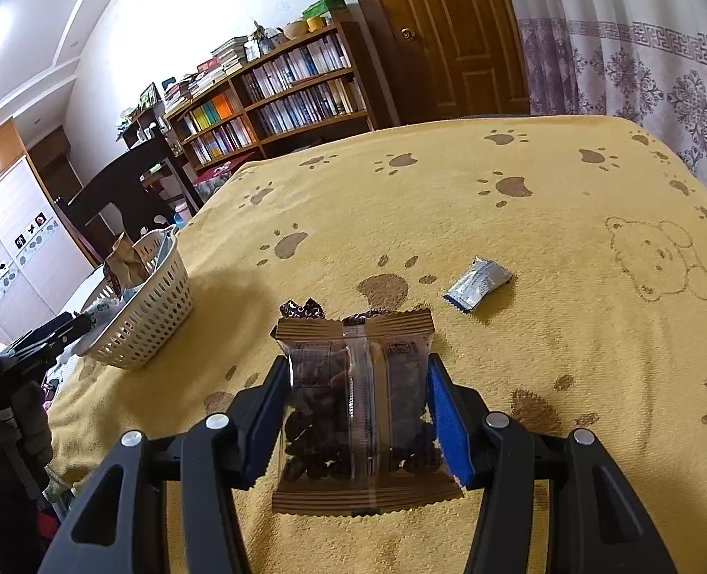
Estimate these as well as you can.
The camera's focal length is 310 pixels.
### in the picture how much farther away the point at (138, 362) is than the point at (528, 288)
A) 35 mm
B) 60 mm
B)

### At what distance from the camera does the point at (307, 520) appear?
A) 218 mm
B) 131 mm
B)

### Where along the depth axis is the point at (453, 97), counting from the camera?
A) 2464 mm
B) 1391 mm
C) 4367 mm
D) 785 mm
B)

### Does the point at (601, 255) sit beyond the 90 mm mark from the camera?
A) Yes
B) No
A)

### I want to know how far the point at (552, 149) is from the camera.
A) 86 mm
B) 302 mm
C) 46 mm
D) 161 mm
B)

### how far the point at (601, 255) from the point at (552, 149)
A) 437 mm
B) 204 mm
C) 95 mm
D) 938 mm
B)

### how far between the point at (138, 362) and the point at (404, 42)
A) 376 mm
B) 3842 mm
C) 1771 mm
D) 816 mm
C)

